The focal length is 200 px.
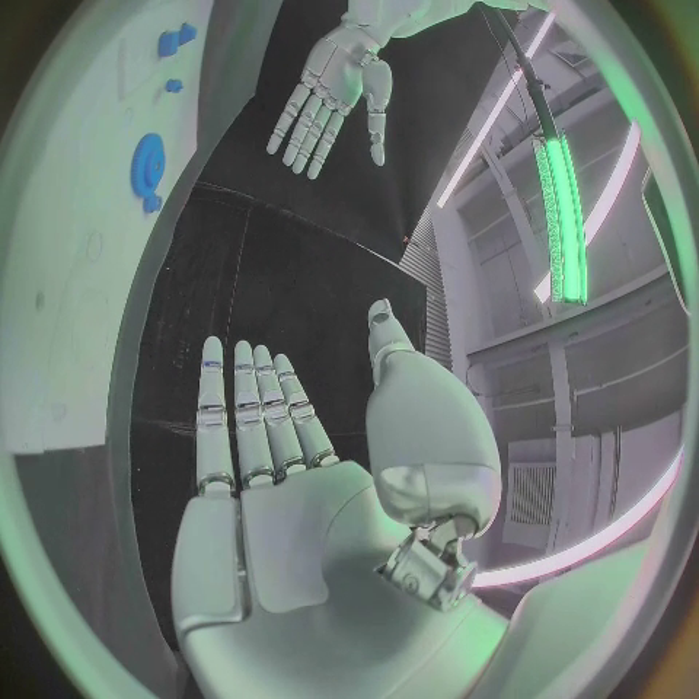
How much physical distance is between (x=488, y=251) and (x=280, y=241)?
106.83 inches

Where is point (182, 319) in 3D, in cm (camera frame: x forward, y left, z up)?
(58.3, 59.7, 8.6)

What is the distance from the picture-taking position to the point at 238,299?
692 mm

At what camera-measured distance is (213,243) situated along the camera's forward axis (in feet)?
2.12

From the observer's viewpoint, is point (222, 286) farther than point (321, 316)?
No

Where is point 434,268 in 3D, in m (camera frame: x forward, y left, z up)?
(1.708, -0.871, 0.613)

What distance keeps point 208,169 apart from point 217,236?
0.25m

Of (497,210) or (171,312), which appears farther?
(497,210)

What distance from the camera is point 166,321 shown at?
1.789 ft

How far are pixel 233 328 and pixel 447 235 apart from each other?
2376mm

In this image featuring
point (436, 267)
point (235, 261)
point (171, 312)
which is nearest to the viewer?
point (171, 312)

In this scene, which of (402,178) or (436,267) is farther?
(436,267)

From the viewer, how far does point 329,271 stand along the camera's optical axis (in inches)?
35.40

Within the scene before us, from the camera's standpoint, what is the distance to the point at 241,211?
2.331 ft

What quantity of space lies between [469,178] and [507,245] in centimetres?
98.2

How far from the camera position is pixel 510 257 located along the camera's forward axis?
184.0cm

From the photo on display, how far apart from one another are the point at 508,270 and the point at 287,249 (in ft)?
8.54

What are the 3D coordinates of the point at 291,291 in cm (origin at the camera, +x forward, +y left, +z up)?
(80.1, 21.9, 19.1)

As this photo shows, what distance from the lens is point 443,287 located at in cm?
173.3

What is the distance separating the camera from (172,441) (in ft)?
1.69

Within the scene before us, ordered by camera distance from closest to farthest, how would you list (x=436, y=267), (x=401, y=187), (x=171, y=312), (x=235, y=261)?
(x=171, y=312) < (x=235, y=261) < (x=401, y=187) < (x=436, y=267)

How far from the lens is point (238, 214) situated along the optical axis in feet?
2.31

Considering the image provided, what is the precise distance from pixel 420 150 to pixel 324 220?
0.57 m
